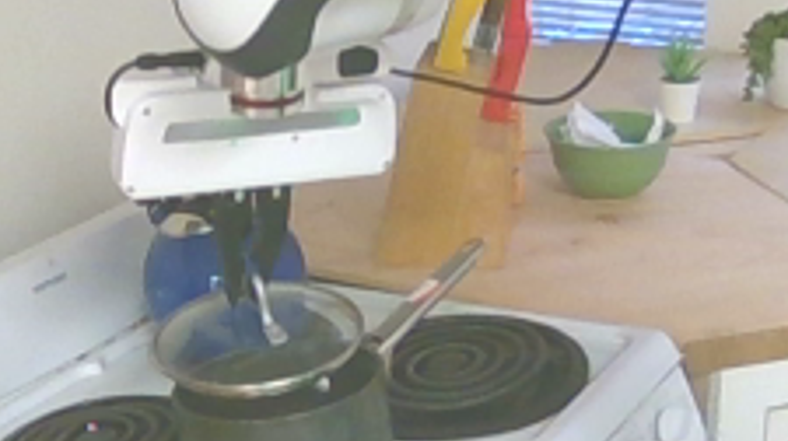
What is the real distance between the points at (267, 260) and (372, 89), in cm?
14.7
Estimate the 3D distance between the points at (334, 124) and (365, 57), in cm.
5.7
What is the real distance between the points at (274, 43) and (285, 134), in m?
0.201
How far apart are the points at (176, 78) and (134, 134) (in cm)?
4.7
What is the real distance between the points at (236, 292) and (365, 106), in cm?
16.5
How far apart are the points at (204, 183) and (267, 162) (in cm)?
4.6
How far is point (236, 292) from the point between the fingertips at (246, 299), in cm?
2.1
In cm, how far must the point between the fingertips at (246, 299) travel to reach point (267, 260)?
4.0
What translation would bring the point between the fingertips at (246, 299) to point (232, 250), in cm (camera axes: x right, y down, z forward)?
-0.9, -3.4, -3.8
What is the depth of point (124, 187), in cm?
94.2
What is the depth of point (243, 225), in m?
0.996
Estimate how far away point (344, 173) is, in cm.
99.5
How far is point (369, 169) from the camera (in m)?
1.000
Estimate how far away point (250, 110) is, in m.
0.933
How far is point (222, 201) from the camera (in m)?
0.980
